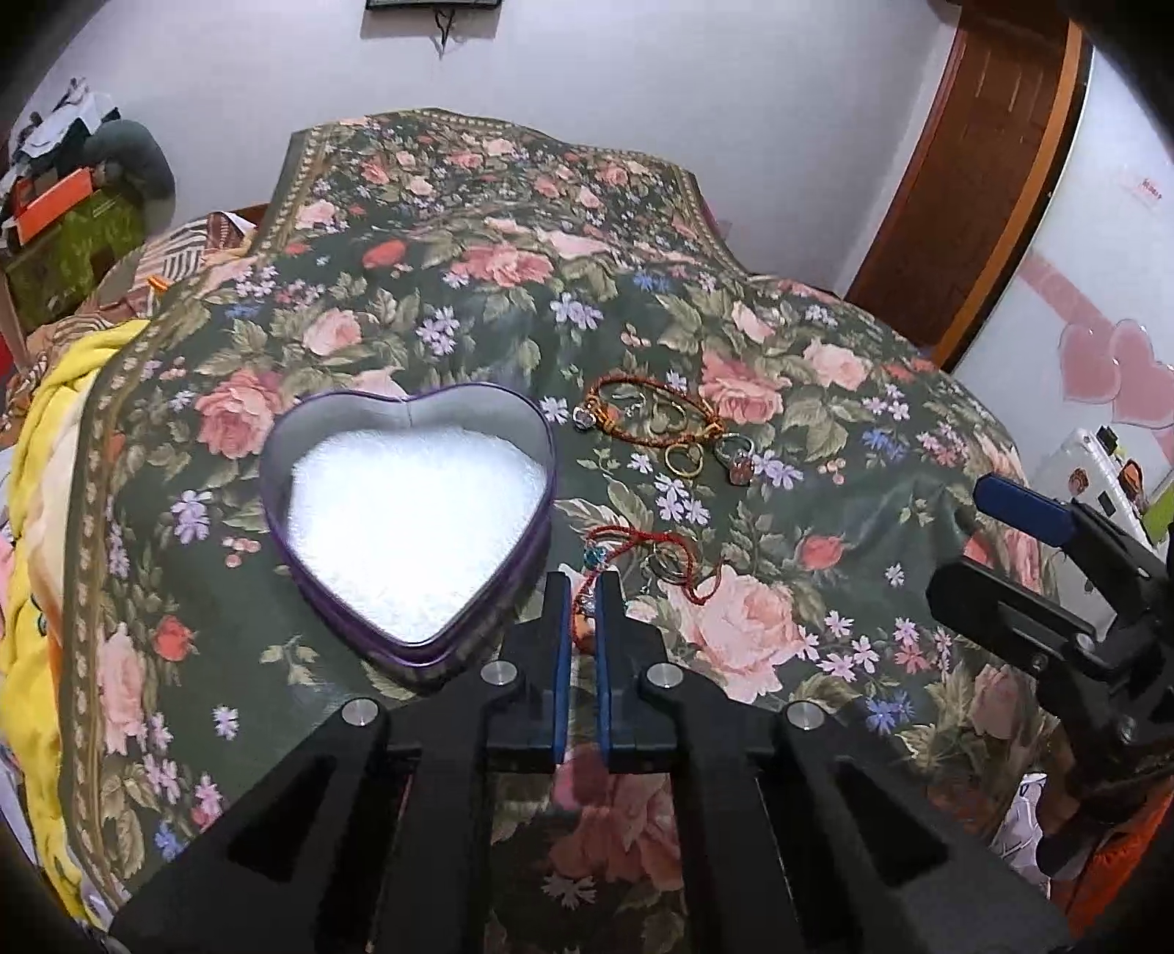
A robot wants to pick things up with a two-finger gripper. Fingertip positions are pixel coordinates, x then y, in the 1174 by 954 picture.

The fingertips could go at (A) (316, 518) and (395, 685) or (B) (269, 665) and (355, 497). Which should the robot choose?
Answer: B

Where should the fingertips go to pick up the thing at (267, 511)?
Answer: [[241, 517], [313, 495]]

